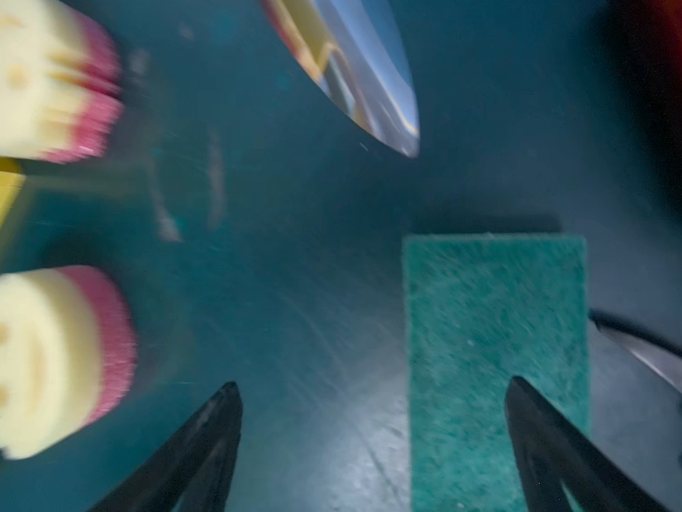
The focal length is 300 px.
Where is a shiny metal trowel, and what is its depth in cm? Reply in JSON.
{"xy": [330, 14], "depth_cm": 15.1}
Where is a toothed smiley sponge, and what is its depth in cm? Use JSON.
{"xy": [46, 339], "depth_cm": 16.9}
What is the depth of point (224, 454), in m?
0.085
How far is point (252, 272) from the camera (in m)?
0.177
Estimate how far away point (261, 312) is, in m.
0.175
